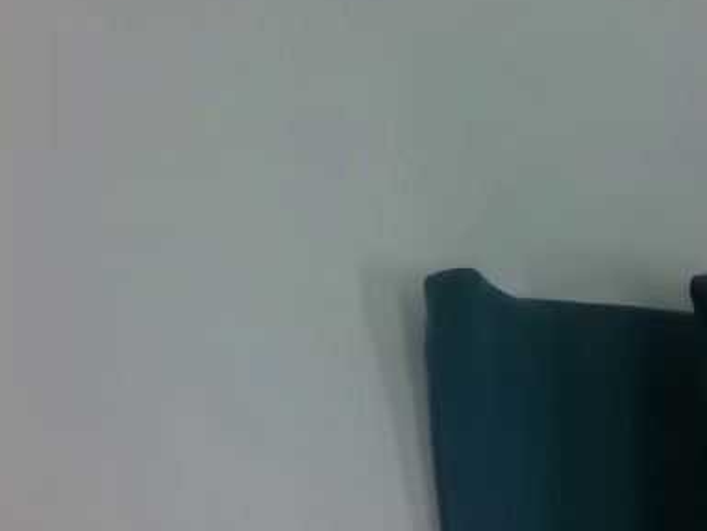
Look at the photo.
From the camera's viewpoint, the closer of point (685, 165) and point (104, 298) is point (104, 298).
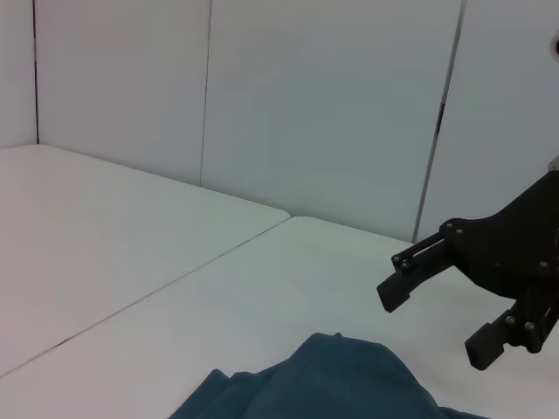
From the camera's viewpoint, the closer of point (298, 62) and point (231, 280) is point (231, 280).
